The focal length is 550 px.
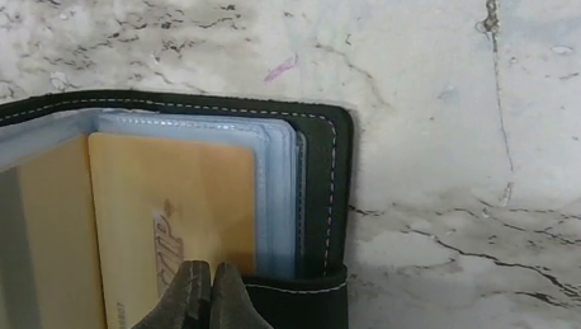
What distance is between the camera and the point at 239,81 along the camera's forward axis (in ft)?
0.492

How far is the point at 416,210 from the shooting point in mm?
137

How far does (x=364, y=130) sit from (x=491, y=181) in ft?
0.102

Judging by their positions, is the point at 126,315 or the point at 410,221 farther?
the point at 126,315

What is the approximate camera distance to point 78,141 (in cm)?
15.8

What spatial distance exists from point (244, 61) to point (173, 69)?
2.4 centimetres

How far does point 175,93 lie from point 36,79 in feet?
0.197

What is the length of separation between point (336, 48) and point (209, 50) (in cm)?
3.7

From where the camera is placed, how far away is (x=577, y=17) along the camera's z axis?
0.376 feet

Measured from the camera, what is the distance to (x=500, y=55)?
122 millimetres

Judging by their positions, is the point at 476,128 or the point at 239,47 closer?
the point at 476,128

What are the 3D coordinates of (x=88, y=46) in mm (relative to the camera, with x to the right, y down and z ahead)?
(-64, -37, 170)

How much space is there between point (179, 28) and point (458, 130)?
0.260 ft

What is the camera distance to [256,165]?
145mm

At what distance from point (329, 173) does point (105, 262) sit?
80mm

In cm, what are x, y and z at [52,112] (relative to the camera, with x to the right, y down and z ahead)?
(-6.8, -1.5, 15.2)

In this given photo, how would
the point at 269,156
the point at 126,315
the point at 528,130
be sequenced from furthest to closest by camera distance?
the point at 126,315, the point at 269,156, the point at 528,130

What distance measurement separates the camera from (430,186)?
0.441ft

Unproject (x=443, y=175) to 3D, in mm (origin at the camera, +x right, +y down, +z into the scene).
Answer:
(35, 3, 133)

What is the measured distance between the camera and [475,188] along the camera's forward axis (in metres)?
0.130

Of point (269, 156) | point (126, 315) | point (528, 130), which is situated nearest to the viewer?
point (528, 130)

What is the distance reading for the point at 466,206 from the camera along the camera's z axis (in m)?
0.132
